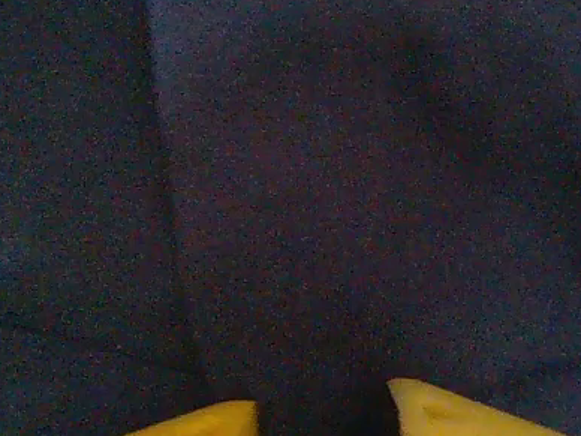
Q1. In this picture, how far from the camera is the spot at (493, 18)? Use a full sentence.
A1. From where the picture was taken, the spot at (493, 18) is about 9.0 cm away.

Q2. Please compute the straight-line distance between the spot at (427, 218) and the spot at (33, 276). Use a full sentence.
A2. Going straight from the spot at (427, 218) to the spot at (33, 276) covers 6.4 cm.

Q3. What's the camera depth reading for the spot at (270, 27)? Use a full sentence.
A3. From the viewpoint of this photo, the spot at (270, 27) is 8.6 cm away.

Q4. distance the spot at (429, 229) and the spot at (493, 18)
Use a full sentence.
A4. Between the spot at (429, 229) and the spot at (493, 18), the distance is 3.6 cm.

Q5. Give me the range from the camera to the spot at (427, 218). Use a full sentence.
A5. In camera coordinates, the spot at (427, 218) has a depth of 9.9 cm.

Q6. If I'm looking through this camera, how far away is the spot at (63, 219)? Use a full sentence.
A6. The estimated depth of the spot at (63, 219) from the camera is 9.1 cm.

